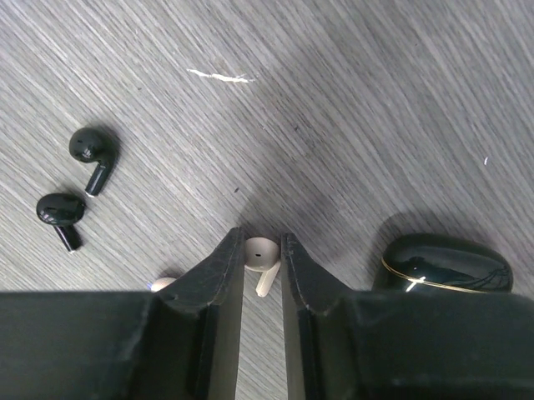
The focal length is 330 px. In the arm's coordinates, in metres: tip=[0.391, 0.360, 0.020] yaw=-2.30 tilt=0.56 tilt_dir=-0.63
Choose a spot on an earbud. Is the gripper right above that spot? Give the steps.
Earbud: at (60, 210)
Going straight down, the gripper lands at: (262, 238)
Offset right in the picture ≈ -0.088 m
Offset up in the picture ≈ 0.014 m
Picture right, in the arm's axes = (cos(yaw), sin(yaw)) = (cos(-2.30), sin(-2.30)) = (-0.666, -0.746)
Picture up, in the arm's axes = (-sin(yaw), cos(yaw)) = (0.746, -0.666)
Move = offset right × picture right + offset up × picture up = -0.088 × (-0.666, -0.746) + 0.014 × (0.746, -0.666) = (0.069, 0.056) m
New position = tip + move = (0.391, 0.360) + (0.069, 0.056) = (0.460, 0.416) m
Distance to move = √(0.069² + 0.056²) = 0.089 m
Lined up (within 0.02 m)? 0.089 ≥ 0.02, so no
